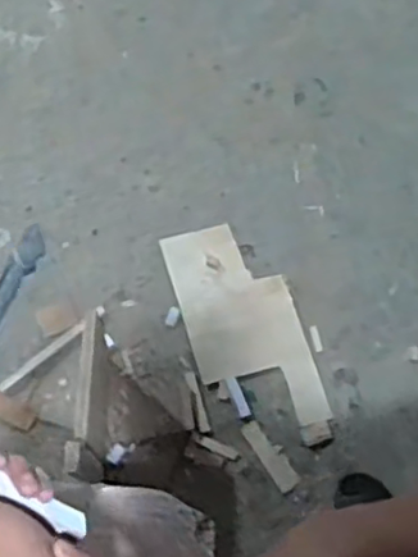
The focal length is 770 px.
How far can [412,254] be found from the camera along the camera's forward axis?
5.591 ft

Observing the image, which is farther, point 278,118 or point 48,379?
point 278,118

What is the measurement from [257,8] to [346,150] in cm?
41.4

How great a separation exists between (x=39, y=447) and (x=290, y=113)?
926 millimetres

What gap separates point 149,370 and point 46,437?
24.1cm

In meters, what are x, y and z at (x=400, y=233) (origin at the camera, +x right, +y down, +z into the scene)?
(0.420, -0.099, 1.718)

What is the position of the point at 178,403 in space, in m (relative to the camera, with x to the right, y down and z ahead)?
(-0.061, 0.249, 1.537)

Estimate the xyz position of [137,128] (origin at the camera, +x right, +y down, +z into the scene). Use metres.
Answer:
(-0.163, -0.343, 1.747)

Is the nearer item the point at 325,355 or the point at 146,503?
the point at 146,503

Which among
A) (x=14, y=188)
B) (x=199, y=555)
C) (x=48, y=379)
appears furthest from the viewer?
(x=14, y=188)

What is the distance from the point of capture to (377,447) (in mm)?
1532

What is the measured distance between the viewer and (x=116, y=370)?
61.12 inches

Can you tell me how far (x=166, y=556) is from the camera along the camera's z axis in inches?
30.90

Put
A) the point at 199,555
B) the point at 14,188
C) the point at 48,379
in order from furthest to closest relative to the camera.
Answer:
the point at 14,188
the point at 48,379
the point at 199,555

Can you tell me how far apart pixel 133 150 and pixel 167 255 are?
0.927 ft

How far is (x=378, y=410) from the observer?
1560 millimetres

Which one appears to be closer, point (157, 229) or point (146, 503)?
point (146, 503)

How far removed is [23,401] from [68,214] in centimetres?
41.7

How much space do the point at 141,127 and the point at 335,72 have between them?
1.581 ft

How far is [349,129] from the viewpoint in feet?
5.830

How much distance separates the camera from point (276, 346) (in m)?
1.603

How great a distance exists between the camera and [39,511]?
478 mm

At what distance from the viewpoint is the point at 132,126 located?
174.6cm
